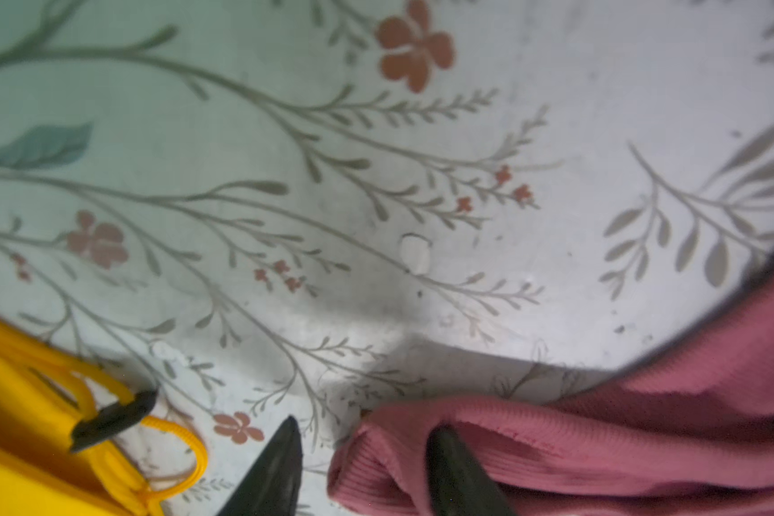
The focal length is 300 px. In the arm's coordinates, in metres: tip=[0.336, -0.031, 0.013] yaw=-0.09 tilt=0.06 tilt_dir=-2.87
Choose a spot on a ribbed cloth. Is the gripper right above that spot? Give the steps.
Ribbed cloth: at (687, 448)
Where the gripper would land: (369, 403)
Error right in the image ≈ 0.097 m
Error up in the image ≈ 0.000 m
Image right, in the arm's axes = (cos(yaw), sin(yaw)) = (cos(-0.09), sin(-0.09)) = (0.996, -0.090)
Image up, in the arm's axes = (-sin(yaw), cos(yaw)) = (0.090, 0.996)
Move = error right × image right + error up × image up = 0.097 × (0.996, -0.090) + 0.000 × (0.090, 0.996) = (0.097, -0.009) m
Goal = tip + move = (0.336, -0.031) + (0.097, -0.009) = (0.433, -0.040) m
Length of the move = √(0.097² + (-0.009)²) = 0.097 m
Lined up (within 0.02 m)? 0.097 ≥ 0.02, so no
